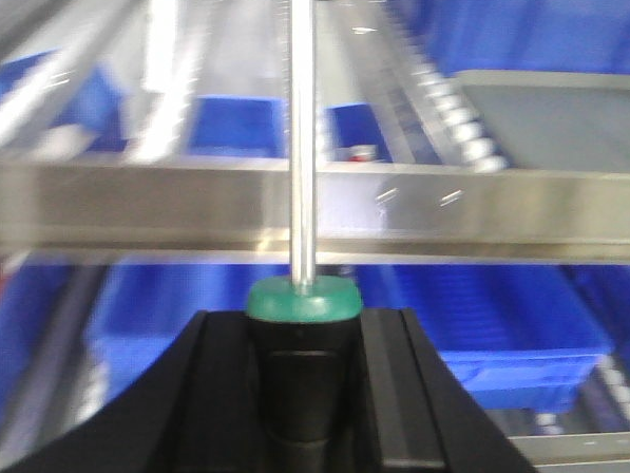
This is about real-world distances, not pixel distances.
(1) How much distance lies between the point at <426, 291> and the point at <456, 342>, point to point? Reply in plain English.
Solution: The distance is about 10.1 centimeters.
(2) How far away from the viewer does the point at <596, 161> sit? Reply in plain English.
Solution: 51.1 centimeters from the camera.
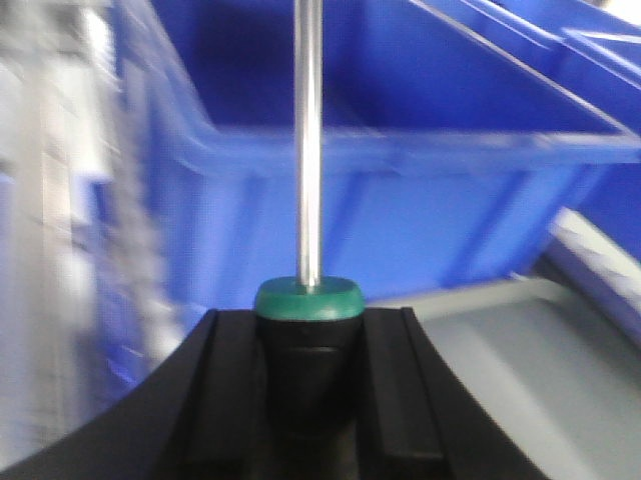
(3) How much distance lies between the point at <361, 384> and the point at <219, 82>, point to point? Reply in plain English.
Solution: The distance is about 62.6 centimeters.
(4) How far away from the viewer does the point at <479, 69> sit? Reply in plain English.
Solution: 49.5 centimeters from the camera.
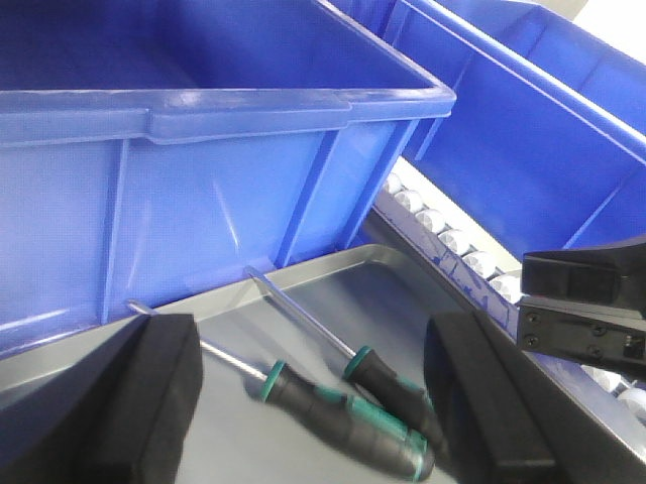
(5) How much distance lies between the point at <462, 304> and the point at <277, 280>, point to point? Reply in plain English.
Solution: The distance is about 16.0 centimeters.
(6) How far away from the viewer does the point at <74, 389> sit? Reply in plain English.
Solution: 7.9 centimeters from the camera.
